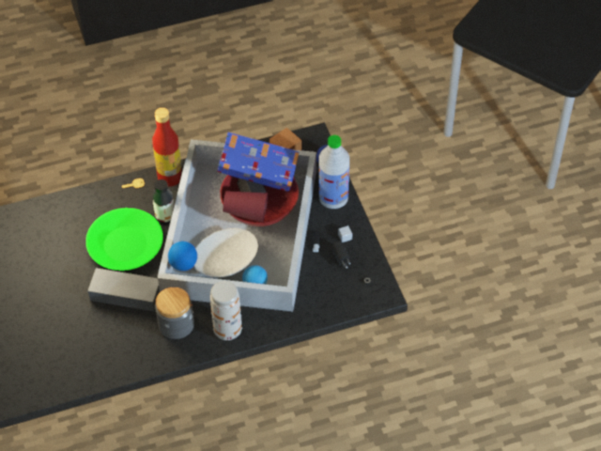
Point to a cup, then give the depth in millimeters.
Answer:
(246, 205), 3124 millimeters

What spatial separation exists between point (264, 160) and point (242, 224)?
0.157 m

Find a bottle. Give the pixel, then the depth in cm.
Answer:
(166, 149), 318.1 cm

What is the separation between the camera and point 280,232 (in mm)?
3203

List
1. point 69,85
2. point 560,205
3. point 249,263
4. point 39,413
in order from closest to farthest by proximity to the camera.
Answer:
point 39,413 → point 249,263 → point 560,205 → point 69,85

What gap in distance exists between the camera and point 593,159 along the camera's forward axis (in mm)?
4459

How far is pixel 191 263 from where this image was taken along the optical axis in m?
3.049

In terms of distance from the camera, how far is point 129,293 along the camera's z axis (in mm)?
3062

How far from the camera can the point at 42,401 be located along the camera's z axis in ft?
9.665

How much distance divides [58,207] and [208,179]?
35.9 centimetres

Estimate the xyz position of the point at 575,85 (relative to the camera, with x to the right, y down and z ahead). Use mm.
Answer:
(801, -407, 4031)

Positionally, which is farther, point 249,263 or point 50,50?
point 50,50

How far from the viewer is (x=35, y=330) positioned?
3.053 meters

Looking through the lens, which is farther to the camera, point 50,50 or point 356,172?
point 50,50

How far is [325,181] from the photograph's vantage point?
3176 mm

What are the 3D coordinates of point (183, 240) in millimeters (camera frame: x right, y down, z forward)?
(-270, 34, 3192)

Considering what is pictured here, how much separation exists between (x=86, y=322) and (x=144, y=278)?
15.9cm

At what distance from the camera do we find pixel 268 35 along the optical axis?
4798 millimetres

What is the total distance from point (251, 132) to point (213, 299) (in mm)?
1679
